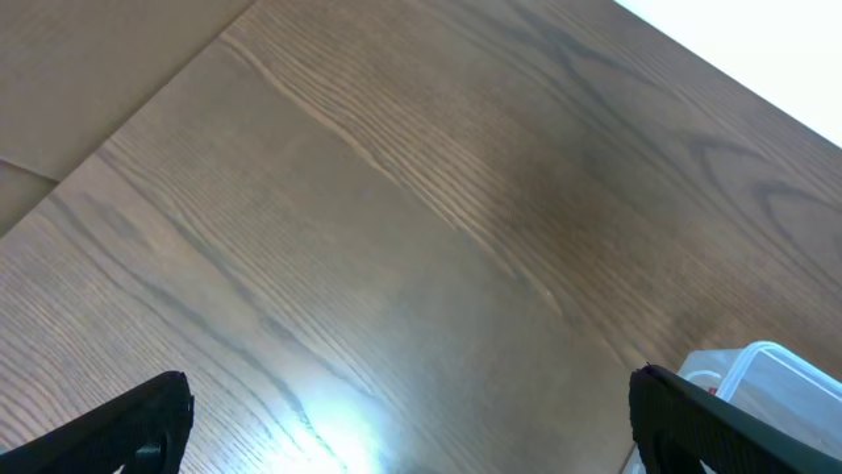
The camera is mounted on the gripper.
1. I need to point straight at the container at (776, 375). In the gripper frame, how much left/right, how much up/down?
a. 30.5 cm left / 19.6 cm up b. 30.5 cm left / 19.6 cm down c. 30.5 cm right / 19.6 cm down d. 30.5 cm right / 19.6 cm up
c
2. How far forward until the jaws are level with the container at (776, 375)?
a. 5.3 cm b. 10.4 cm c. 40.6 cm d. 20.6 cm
d
